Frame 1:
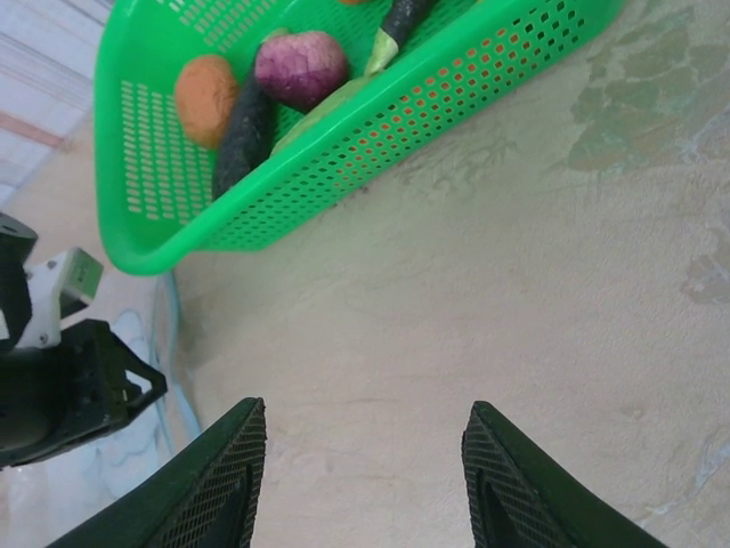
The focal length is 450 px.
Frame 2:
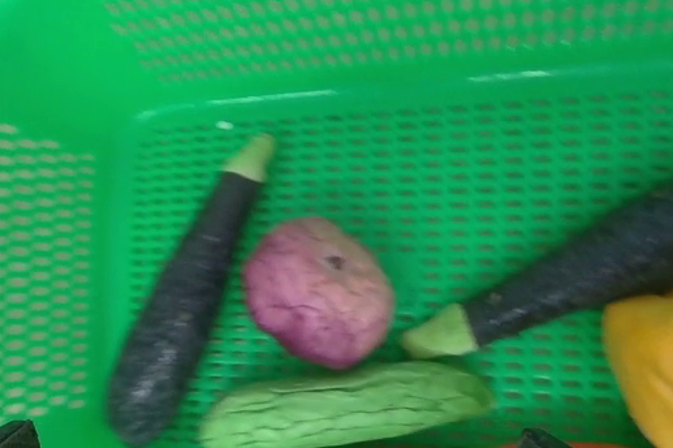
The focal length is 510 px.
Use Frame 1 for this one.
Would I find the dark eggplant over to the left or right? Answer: left
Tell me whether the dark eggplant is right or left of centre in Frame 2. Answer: left
